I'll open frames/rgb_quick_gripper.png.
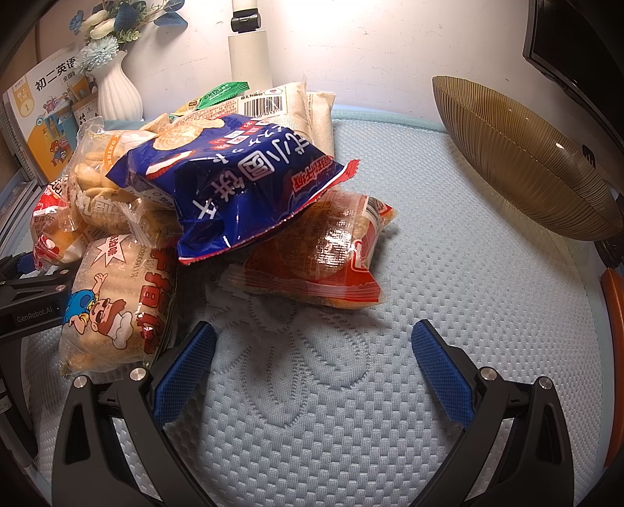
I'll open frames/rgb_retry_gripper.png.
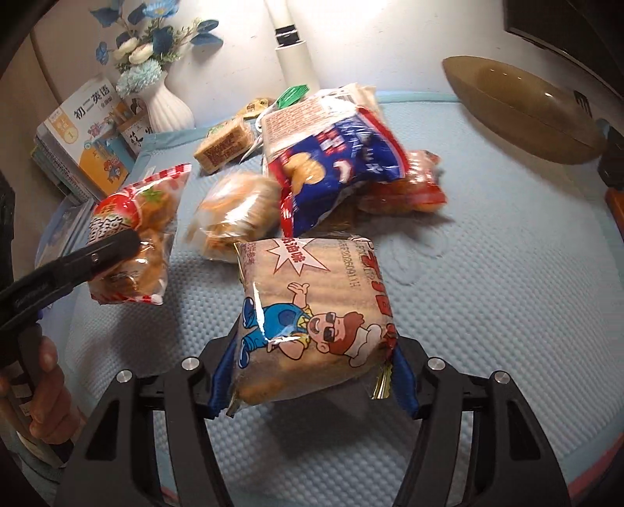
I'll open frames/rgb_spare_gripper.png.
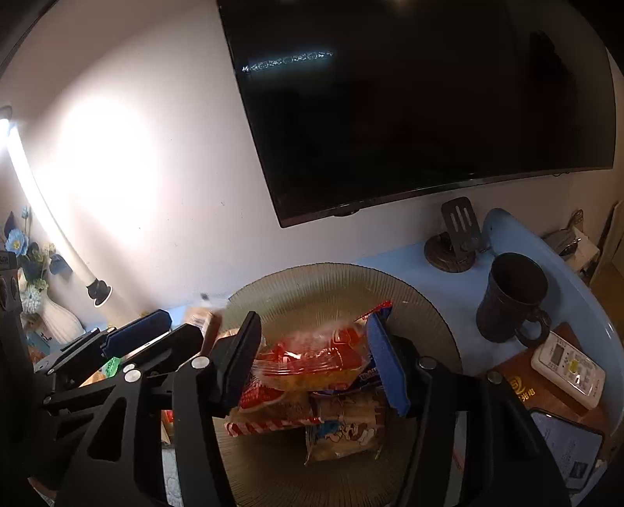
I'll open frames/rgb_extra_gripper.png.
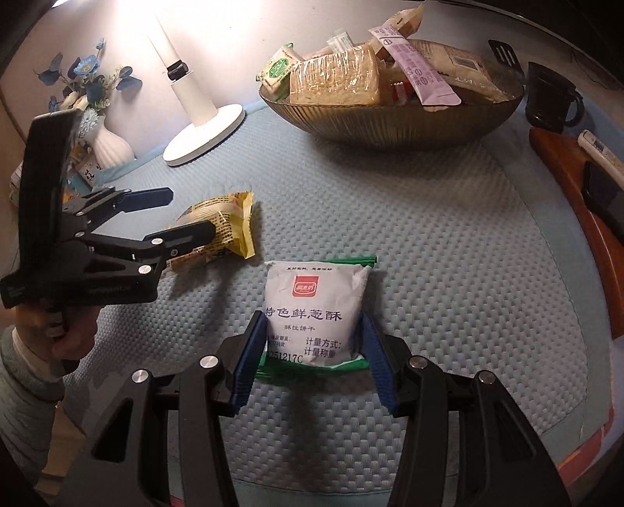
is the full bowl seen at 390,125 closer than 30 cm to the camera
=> Yes
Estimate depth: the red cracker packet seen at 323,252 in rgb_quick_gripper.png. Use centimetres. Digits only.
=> 10.2
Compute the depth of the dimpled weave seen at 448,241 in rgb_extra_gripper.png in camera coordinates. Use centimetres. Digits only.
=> 13.9
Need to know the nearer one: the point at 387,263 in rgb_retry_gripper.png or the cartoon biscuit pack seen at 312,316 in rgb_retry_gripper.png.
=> cartoon biscuit pack seen at 312,316 in rgb_retry_gripper.png
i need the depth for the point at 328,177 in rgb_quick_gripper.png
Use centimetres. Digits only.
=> 10.5
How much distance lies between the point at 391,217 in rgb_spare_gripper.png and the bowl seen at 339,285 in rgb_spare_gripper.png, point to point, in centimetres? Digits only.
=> 15.4
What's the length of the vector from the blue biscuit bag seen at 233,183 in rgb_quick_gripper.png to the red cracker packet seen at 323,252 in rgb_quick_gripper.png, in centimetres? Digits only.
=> 4.6
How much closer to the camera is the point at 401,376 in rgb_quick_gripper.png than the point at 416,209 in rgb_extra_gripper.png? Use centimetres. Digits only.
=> 6.3
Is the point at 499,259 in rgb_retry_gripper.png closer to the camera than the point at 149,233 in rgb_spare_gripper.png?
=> Yes
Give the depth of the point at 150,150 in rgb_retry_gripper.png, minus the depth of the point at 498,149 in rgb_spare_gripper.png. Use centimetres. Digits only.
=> 19.5
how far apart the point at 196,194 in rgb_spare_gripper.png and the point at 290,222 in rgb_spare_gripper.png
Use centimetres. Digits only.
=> 16.3
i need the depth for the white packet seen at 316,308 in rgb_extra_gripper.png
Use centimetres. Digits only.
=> 11.2
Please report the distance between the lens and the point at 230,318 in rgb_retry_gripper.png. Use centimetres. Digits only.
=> 16.8
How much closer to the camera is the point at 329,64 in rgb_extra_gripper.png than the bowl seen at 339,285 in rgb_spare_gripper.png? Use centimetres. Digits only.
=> 13.9
